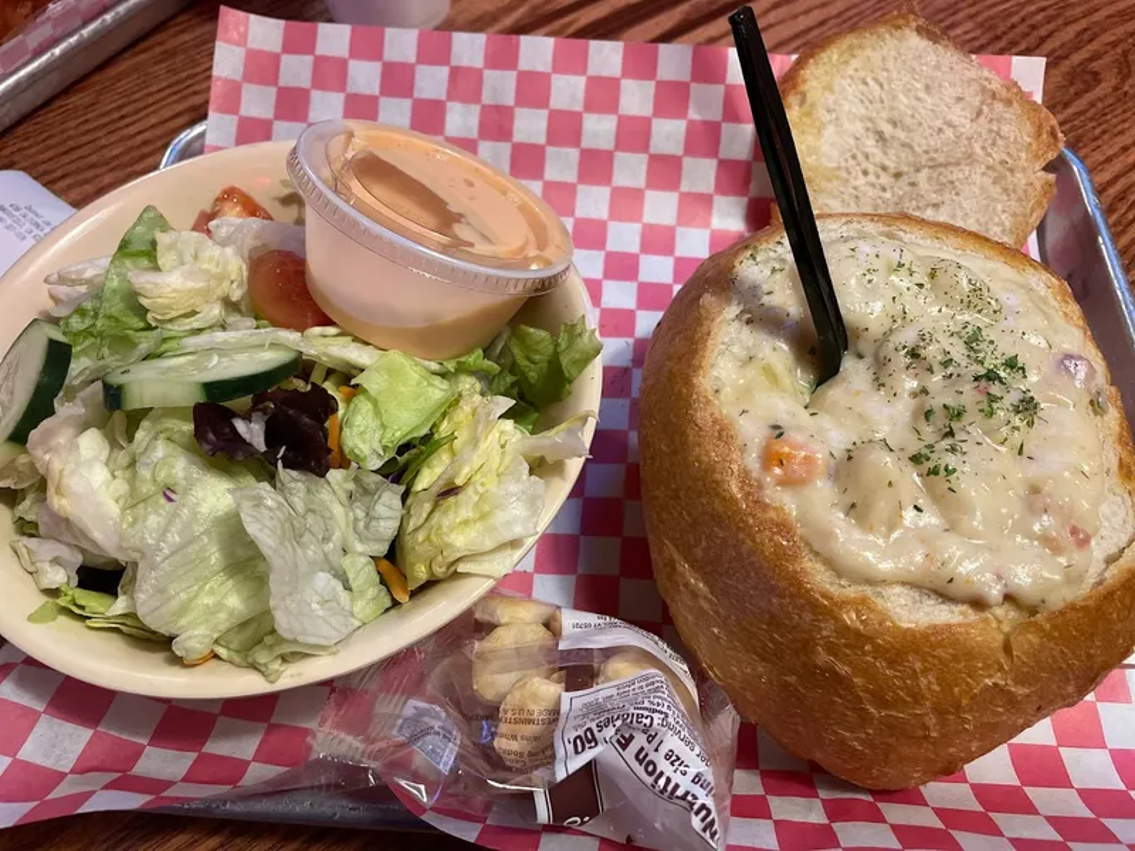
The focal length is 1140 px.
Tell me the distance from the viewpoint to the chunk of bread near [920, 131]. 38.2cm
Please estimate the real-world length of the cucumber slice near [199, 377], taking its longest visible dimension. 4.9cm
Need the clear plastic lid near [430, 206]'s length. 7.7cm
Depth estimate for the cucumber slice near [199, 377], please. 27.9cm
